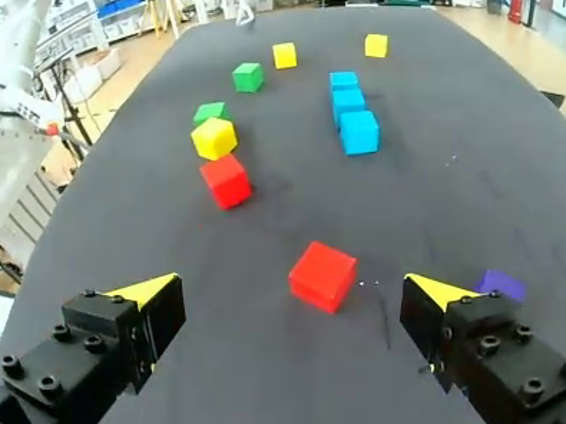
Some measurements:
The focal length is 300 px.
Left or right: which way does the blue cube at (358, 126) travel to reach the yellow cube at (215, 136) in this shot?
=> Left
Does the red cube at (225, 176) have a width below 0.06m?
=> Yes
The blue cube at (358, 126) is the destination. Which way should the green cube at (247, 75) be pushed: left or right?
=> Right
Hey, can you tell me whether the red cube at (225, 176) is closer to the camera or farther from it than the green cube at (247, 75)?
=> Closer
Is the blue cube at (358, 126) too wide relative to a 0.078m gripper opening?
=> No
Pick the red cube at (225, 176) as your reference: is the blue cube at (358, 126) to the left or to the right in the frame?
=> Right
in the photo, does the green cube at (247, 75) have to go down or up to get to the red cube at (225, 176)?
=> Down
